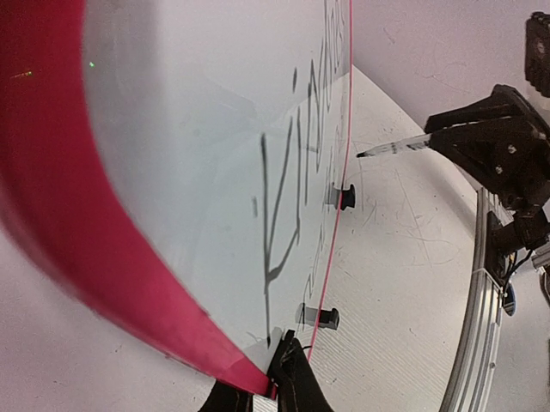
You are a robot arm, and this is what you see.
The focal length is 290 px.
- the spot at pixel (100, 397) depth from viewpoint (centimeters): 16
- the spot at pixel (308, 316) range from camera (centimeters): 26
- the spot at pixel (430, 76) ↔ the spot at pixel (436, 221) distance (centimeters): 36
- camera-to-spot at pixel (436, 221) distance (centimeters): 46
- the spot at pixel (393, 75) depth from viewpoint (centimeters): 63
